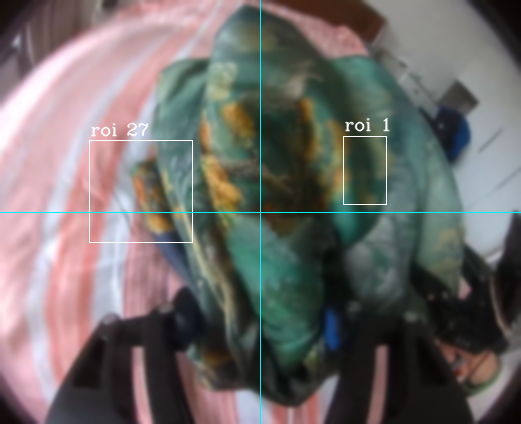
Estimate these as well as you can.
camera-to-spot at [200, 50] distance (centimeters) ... 33.0
